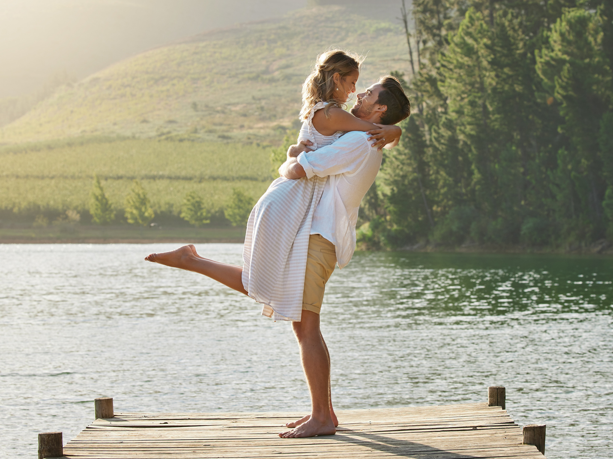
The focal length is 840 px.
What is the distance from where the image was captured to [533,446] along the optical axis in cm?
547

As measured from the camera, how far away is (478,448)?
18.0 ft

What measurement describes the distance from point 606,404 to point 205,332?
11.7 m

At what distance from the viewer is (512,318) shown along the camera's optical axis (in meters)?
22.9

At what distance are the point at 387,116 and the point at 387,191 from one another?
68.6m

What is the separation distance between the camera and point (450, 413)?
22.4 feet

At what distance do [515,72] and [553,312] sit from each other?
39.2 metres

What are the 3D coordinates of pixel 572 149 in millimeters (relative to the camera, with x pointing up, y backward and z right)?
(5626, -59039, 18652)

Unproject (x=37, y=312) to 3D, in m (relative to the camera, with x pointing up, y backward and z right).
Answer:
(-2.68, -27.23, -8.72)

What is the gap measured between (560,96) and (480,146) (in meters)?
8.83

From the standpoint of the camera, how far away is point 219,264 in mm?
5699

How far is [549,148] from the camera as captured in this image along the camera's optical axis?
61.1m

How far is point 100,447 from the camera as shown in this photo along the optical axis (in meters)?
5.76

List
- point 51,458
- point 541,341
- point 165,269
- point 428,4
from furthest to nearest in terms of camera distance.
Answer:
point 428,4
point 165,269
point 541,341
point 51,458

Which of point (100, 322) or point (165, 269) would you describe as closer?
point (100, 322)

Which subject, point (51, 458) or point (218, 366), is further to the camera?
point (218, 366)

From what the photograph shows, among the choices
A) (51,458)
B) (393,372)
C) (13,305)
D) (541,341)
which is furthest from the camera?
(13,305)

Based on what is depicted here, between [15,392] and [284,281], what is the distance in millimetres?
10056

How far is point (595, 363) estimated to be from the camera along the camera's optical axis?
16.1 meters

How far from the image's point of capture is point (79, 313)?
87.7 ft

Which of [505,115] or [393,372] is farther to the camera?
[505,115]

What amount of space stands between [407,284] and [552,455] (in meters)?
25.3

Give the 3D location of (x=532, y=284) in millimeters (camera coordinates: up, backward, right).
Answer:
(-2159, -32837, 8838)
